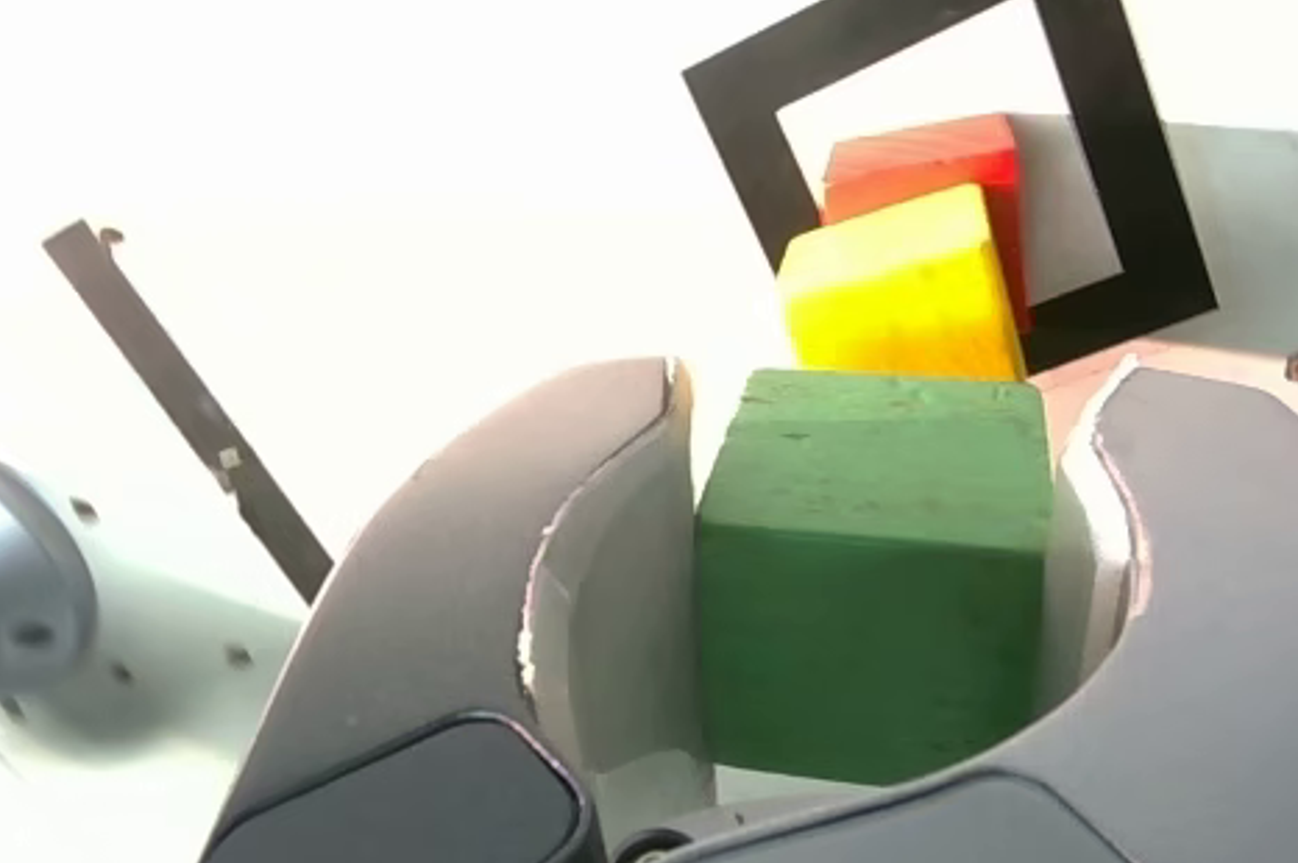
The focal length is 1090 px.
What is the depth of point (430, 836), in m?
0.066
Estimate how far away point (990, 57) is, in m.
0.248
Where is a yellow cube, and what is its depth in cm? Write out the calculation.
Position in the image: (889, 290)
Edge pixels: (792, 331), (1000, 279)
Size in the image = sqrt((1000 - 792)^2 + (331 - 279)^2) = 214 px
Physical size: about 3.8 cm
Depth = focal length * physical size / size in the image = 1090 * 3.8 / 214 = 19.4 cm
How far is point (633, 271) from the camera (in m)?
0.287
